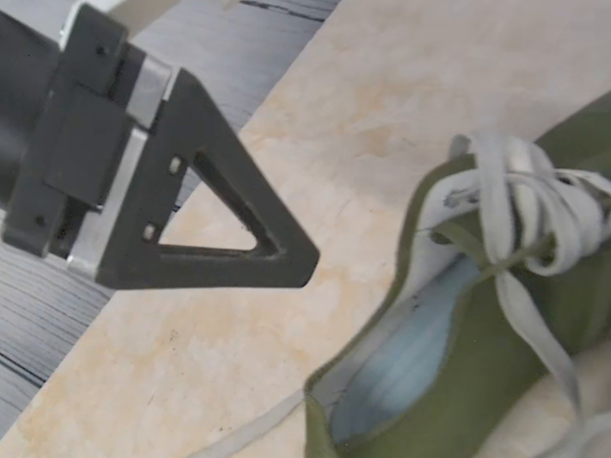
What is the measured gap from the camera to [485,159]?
235 millimetres

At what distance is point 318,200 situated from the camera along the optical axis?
40.7cm

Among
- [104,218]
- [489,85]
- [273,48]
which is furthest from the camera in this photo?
[273,48]

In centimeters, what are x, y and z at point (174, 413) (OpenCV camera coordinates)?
(-9.9, 13.0, 36.3)

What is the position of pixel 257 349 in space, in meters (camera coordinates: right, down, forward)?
(-0.035, 0.082, 0.357)

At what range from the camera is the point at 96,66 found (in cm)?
14.4

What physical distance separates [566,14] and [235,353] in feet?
0.987

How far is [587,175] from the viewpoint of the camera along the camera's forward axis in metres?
0.232

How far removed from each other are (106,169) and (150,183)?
1.3 cm

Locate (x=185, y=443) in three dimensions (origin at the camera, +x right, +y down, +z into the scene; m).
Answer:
(-0.086, 0.144, 0.344)

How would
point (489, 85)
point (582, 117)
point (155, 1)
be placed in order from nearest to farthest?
point (155, 1), point (582, 117), point (489, 85)

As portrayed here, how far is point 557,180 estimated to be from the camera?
232 mm

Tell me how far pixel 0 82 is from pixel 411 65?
341 millimetres

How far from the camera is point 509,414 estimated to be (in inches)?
10.18

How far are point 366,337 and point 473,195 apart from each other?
8.1 cm

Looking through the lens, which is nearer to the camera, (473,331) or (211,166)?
(211,166)

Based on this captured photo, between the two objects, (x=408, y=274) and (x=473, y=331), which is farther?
(x=408, y=274)

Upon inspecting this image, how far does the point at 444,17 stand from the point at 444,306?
0.253 meters

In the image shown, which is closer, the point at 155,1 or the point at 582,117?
the point at 155,1

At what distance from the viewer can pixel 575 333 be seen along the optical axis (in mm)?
234

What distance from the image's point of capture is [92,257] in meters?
0.148

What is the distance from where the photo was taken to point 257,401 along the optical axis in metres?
0.333

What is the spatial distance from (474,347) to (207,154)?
140 millimetres
